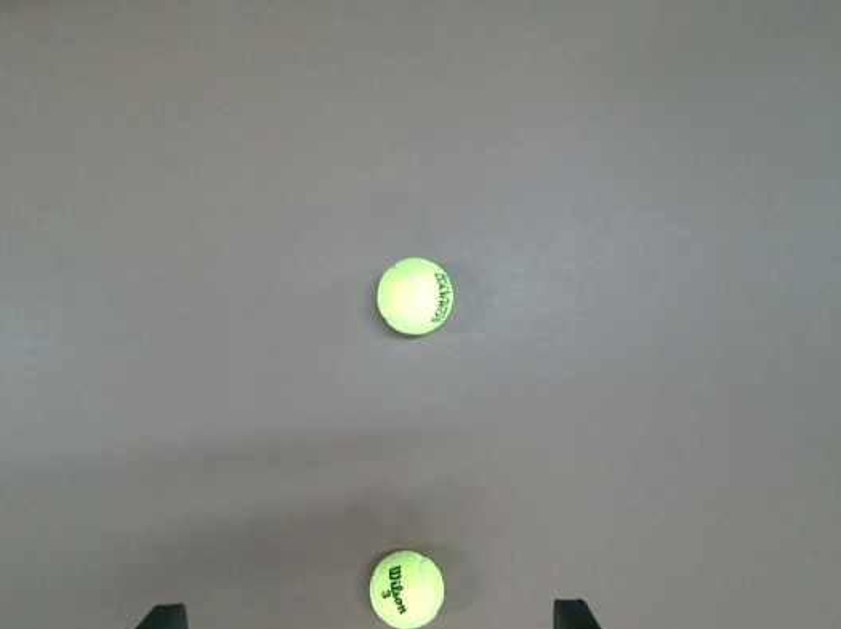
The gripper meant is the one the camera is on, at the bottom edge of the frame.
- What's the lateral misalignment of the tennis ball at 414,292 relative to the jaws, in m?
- 0.016m to the right
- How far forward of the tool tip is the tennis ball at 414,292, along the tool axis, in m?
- Roughly 0.373m
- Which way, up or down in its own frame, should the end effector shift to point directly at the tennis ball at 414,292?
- Up
